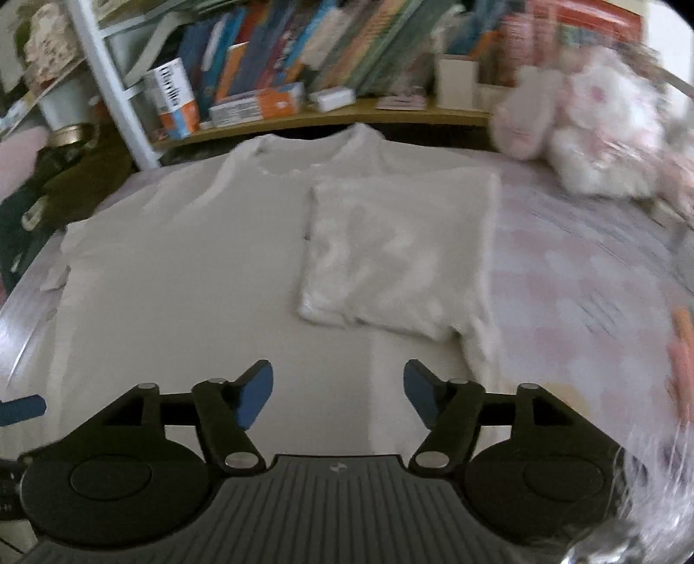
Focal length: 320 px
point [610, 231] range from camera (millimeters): 239
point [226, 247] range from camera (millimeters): 308
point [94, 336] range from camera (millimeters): 267
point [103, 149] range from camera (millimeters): 468
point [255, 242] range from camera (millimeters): 304
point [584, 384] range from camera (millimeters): 164
